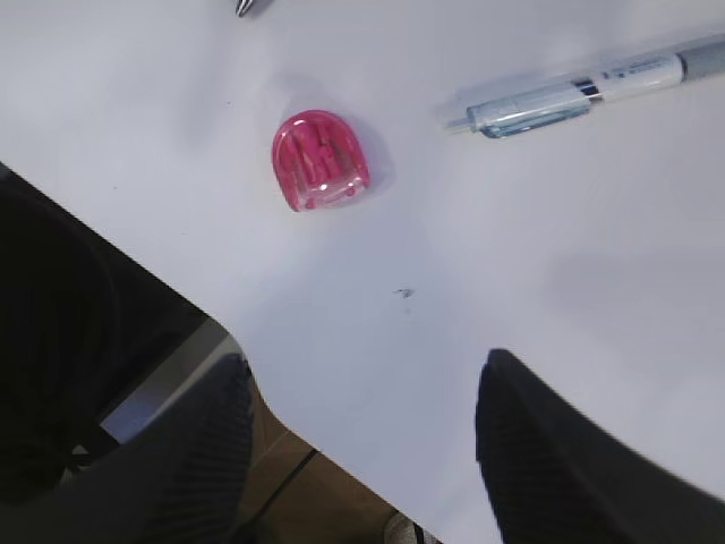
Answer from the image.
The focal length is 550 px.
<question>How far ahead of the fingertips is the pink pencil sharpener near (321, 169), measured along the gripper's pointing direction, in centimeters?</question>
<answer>12.3</answer>
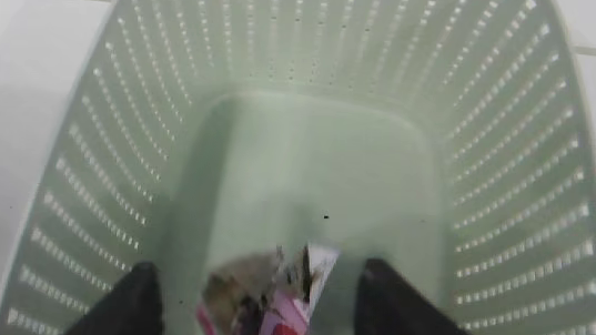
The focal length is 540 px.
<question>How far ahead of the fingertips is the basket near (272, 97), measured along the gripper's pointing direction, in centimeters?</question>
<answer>16.0</answer>
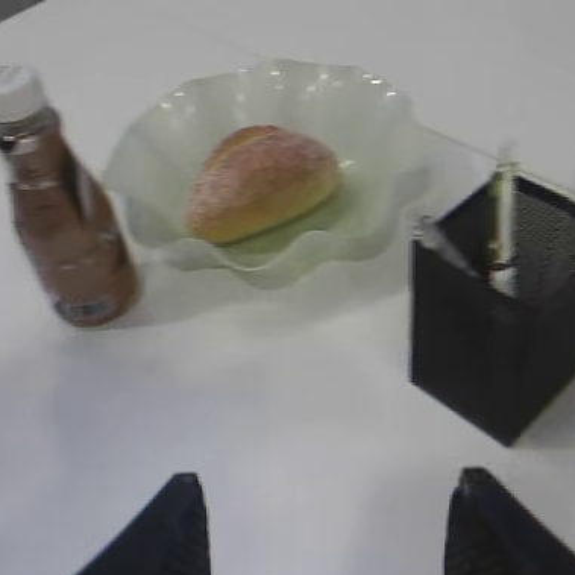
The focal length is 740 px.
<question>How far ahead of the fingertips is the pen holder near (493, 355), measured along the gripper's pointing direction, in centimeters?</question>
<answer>22.0</answer>
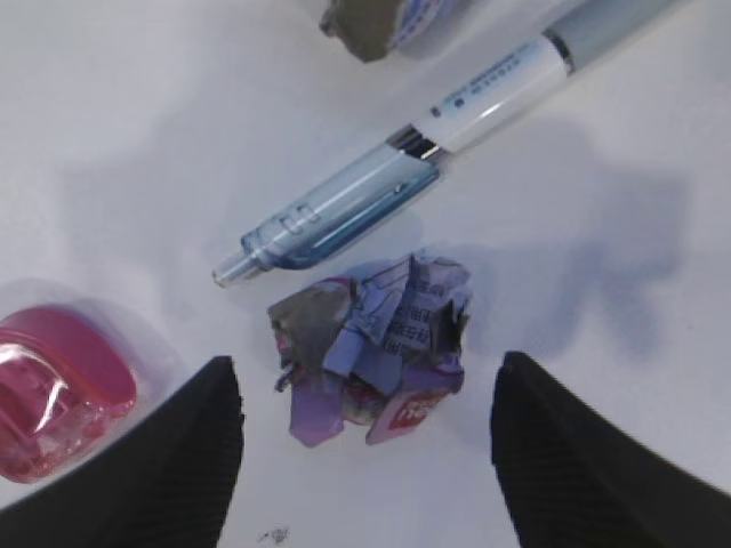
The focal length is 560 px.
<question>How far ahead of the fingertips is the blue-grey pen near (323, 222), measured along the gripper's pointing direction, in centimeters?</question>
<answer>2.3</answer>
